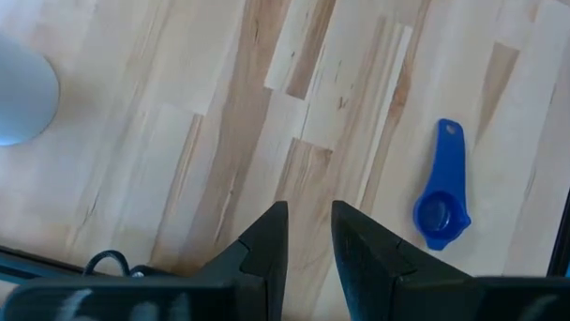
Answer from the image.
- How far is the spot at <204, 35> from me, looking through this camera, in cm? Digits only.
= 30.3
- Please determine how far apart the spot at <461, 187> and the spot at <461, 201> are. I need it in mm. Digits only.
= 14
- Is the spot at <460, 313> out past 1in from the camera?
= yes
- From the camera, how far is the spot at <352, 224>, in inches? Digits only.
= 3.3
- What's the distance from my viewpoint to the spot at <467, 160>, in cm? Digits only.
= 32.8
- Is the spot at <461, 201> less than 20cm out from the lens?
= no
